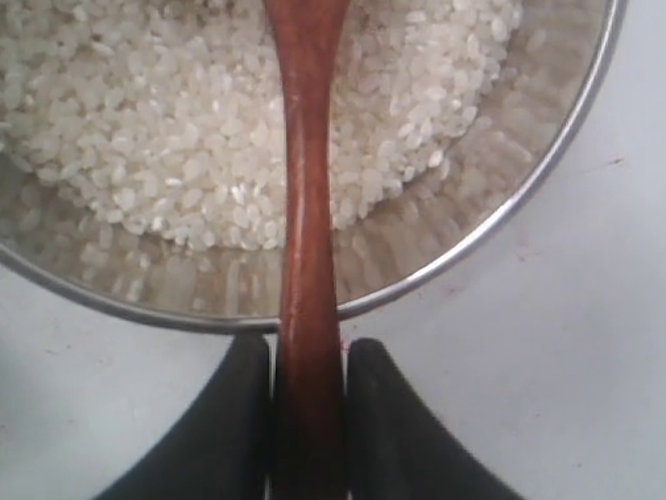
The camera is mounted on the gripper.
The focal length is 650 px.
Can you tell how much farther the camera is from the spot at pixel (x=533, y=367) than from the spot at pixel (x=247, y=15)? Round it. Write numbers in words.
seven centimetres

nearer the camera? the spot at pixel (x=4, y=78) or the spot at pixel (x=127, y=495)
the spot at pixel (x=127, y=495)

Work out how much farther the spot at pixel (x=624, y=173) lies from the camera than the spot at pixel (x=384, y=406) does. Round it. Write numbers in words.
eleven centimetres

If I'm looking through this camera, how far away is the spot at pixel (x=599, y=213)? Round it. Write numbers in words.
twenty-one centimetres

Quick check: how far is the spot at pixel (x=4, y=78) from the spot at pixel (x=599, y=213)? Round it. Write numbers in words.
seventeen centimetres

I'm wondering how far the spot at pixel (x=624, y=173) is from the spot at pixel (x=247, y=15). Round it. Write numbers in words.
thirteen centimetres

